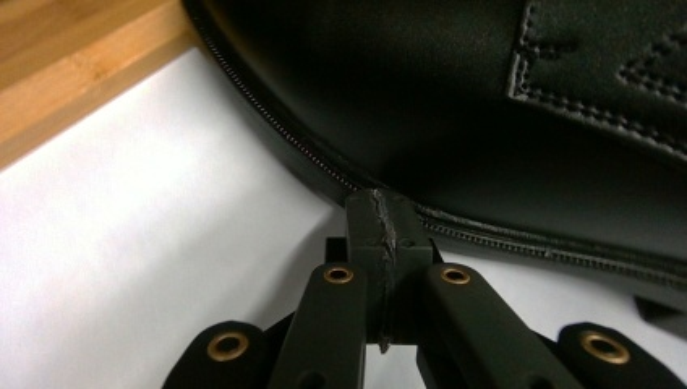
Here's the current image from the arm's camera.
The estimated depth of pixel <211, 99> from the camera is 0.145 m.
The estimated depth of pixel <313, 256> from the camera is 0.118 m.
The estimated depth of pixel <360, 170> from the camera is 0.109 m.
